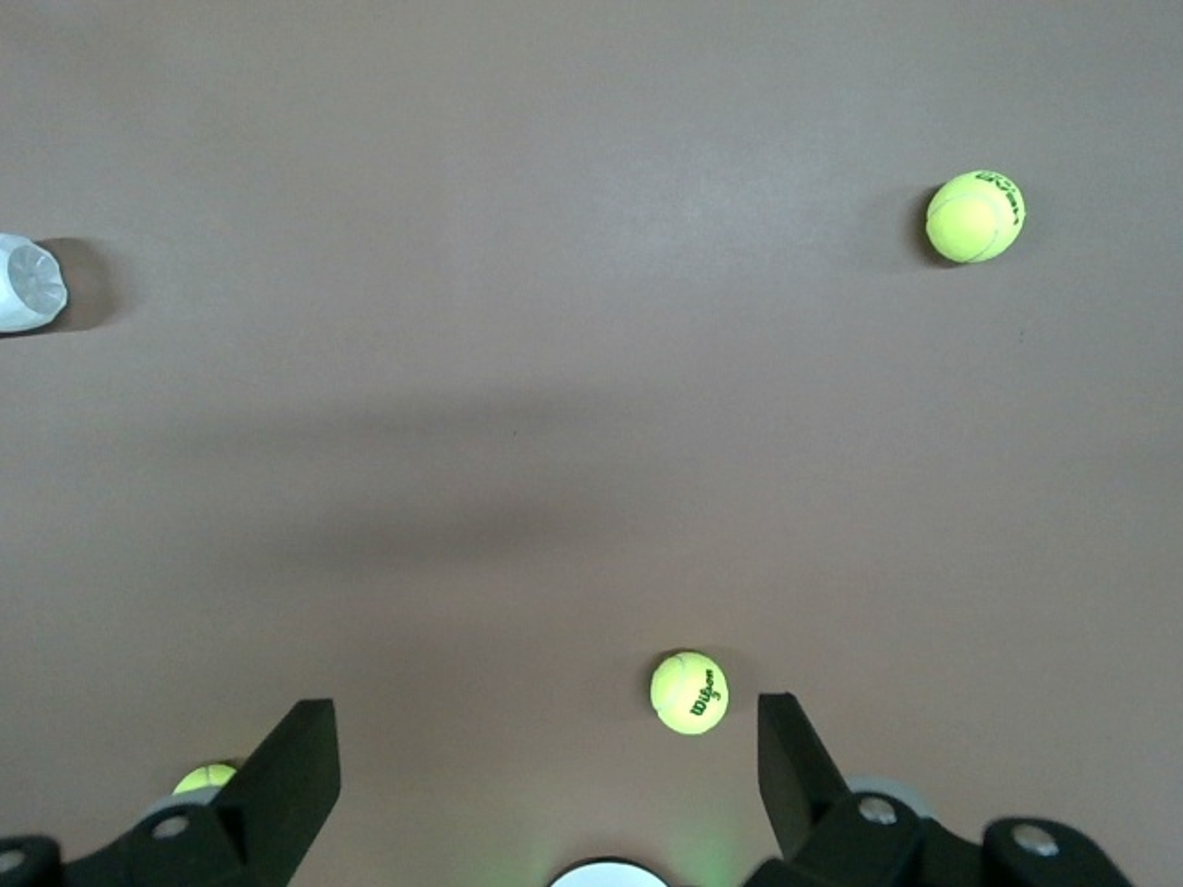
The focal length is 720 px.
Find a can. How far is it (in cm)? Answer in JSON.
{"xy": [24, 281], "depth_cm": 55.6}
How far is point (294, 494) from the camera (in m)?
0.639
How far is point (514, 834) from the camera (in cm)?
71.2
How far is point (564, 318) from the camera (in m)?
0.601
